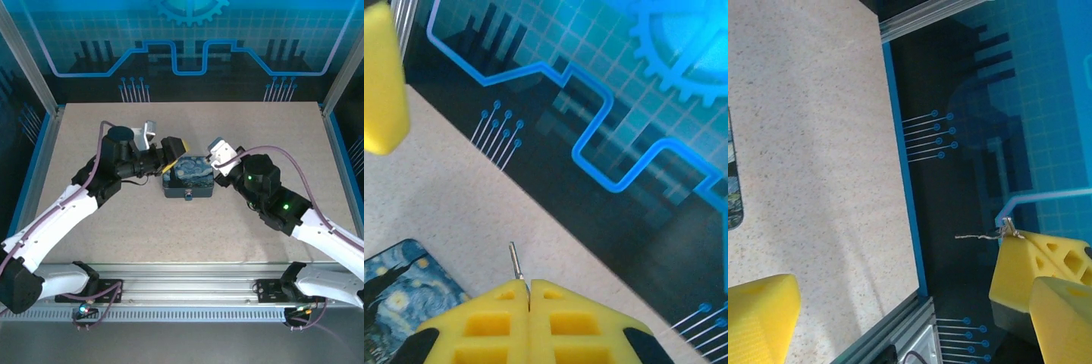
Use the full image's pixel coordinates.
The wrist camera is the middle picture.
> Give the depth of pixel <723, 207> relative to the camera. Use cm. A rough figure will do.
53 cm
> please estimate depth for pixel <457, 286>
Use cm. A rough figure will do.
35 cm
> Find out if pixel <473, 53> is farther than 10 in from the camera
Yep
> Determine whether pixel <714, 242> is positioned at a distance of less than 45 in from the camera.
Yep
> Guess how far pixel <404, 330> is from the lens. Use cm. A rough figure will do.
29 cm
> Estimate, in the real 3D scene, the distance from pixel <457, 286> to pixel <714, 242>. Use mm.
454 mm
